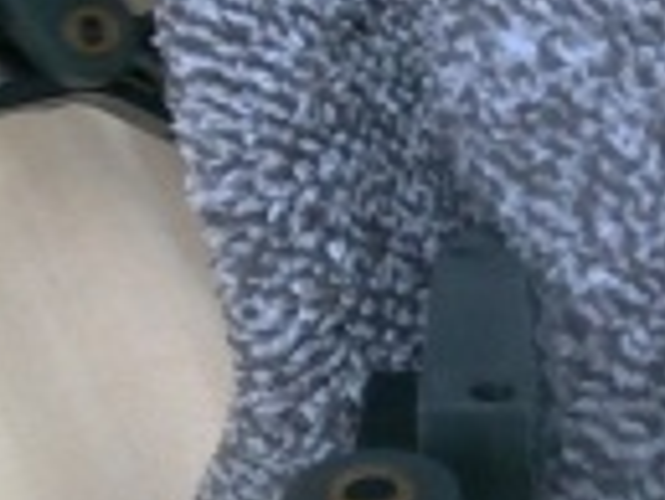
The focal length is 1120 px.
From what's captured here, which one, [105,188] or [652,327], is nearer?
[652,327]

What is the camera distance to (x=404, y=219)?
0.096 metres

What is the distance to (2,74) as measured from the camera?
0.404 feet

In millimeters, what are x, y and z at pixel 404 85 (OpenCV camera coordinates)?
(6, -14, 94)

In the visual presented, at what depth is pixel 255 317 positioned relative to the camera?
96 mm

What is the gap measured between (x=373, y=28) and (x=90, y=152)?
80mm

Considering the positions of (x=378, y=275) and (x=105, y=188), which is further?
(x=105, y=188)

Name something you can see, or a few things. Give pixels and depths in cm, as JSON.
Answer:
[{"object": "grey cloth", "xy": [657, 18], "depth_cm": 8.7}]

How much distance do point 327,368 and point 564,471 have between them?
2.2cm

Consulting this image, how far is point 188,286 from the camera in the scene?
155 millimetres

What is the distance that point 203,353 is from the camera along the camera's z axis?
152 mm

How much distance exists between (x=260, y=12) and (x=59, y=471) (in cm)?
8.1

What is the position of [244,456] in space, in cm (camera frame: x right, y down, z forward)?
(-0.7, 1.7, 9.7)

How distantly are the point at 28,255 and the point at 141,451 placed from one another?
1.27 inches

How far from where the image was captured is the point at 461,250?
0.303ft

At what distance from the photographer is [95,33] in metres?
0.120

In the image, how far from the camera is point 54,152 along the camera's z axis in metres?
0.165
